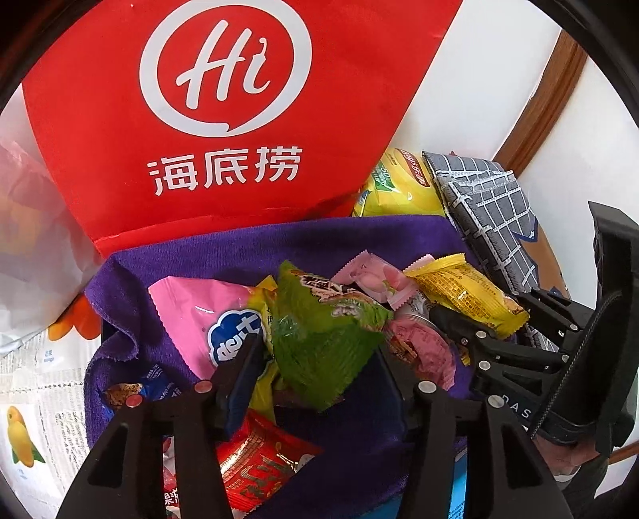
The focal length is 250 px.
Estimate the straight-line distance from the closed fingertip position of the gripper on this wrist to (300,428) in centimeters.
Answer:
6.9

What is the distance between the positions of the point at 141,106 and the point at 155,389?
0.157 meters

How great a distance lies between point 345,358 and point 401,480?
4.80 inches

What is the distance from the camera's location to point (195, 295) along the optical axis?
0.114m

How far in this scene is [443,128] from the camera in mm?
302

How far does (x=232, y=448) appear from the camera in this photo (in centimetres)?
9.5

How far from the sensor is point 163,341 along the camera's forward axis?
0.492 ft

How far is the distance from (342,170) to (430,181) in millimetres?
176

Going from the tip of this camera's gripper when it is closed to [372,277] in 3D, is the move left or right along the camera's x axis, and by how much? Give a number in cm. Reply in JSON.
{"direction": "right", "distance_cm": 4.5}

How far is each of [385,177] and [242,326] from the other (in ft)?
0.670

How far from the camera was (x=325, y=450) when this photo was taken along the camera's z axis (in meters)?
0.139

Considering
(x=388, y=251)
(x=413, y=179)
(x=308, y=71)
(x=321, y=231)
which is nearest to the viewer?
(x=308, y=71)

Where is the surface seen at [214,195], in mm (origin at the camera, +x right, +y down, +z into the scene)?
(-65, -53, 145)

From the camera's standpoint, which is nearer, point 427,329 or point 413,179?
point 427,329

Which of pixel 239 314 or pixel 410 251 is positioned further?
pixel 410 251

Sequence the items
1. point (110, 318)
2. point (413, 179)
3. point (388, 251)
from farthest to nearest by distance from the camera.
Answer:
point (413, 179)
point (388, 251)
point (110, 318)

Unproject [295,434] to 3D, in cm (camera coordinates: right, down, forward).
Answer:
(-1.3, 10.5, 14.1)

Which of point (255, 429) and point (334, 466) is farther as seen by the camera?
point (334, 466)

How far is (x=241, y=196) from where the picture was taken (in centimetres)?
15.4

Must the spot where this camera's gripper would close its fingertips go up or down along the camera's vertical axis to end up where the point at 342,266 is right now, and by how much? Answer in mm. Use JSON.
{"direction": "up", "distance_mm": 45}

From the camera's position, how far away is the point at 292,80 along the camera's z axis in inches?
3.70

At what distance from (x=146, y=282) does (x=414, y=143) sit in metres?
0.385

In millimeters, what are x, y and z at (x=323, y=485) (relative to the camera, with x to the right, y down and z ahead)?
(6, 141, 123)

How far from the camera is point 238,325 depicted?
113 millimetres

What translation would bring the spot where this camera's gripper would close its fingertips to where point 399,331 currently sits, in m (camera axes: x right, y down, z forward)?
(0.054, 0.000, 0.018)

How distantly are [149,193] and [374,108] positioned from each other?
0.485 ft

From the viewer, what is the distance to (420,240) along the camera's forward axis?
23.8 centimetres
